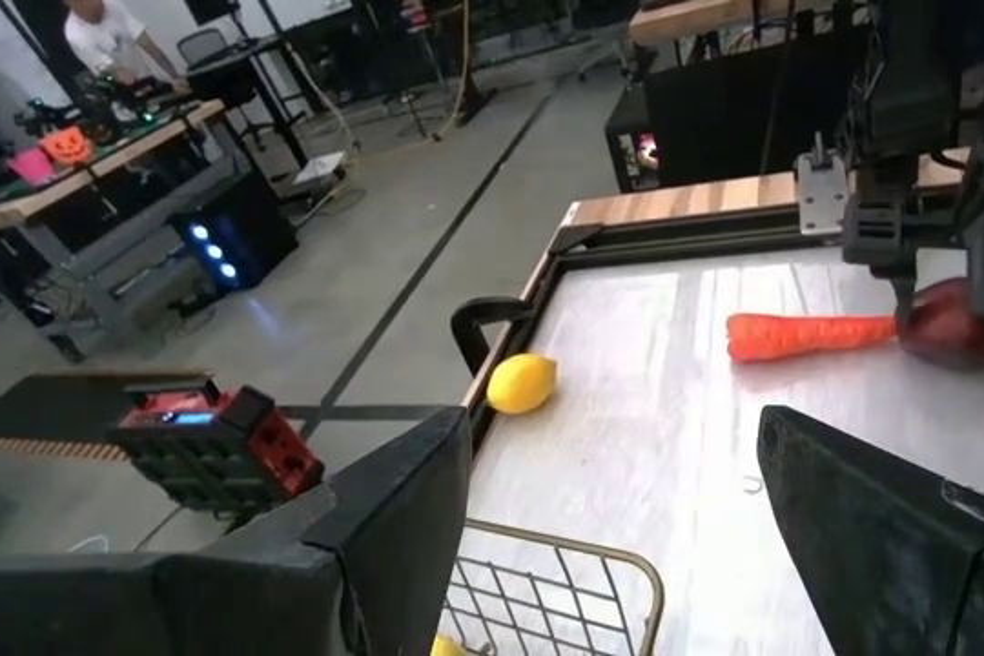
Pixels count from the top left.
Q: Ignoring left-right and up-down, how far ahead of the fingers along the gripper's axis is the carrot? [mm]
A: Still 373 mm.
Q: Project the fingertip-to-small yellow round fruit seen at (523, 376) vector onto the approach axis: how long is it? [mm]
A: 396 mm or so.
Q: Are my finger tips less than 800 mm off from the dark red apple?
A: yes
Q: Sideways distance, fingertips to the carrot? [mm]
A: Approximately 164 mm to the right.
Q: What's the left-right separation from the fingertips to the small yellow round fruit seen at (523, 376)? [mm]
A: 44 mm to the left, more or less.
